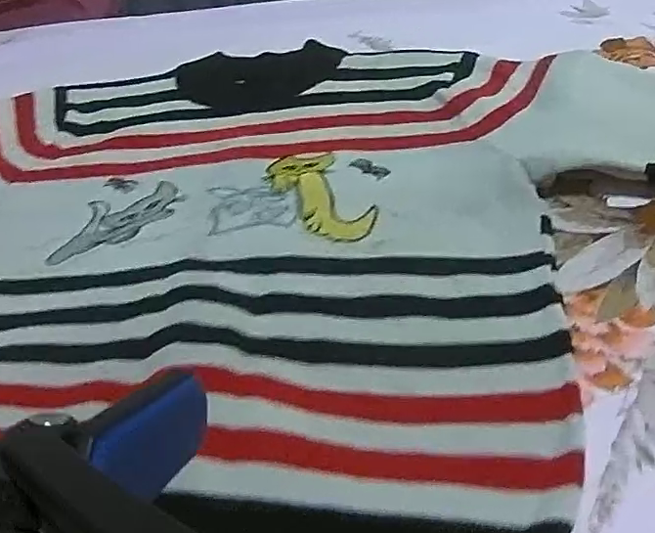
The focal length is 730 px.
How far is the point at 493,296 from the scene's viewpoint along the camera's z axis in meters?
0.388

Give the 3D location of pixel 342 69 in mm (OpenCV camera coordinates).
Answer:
(11, -173, 627)

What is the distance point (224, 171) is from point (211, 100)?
0.389 ft

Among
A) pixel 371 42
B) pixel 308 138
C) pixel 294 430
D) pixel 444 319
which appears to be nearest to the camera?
pixel 294 430

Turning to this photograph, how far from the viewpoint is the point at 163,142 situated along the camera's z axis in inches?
22.38

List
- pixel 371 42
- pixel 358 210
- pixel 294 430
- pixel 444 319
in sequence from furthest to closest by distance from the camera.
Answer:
pixel 371 42 > pixel 358 210 > pixel 444 319 > pixel 294 430

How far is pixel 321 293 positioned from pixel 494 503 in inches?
6.32

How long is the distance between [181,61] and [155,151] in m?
0.167

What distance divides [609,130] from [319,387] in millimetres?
299

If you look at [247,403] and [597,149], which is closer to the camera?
[247,403]

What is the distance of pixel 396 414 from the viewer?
0.338 m

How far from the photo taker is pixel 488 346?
361mm

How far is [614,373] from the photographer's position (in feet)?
1.109

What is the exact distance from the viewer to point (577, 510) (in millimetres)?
282

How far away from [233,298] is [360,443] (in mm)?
123

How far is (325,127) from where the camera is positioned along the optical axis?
0.554 metres

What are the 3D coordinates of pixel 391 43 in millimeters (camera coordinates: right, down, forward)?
(58, -212, 669)

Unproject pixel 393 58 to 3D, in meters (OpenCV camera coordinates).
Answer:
(0.056, -0.184, 0.626)

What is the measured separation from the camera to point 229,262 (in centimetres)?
43.8

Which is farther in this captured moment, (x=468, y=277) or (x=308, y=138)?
(x=308, y=138)

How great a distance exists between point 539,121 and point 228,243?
24.4 centimetres

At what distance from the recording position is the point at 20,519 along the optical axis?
0.281 feet

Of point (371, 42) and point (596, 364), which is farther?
point (371, 42)
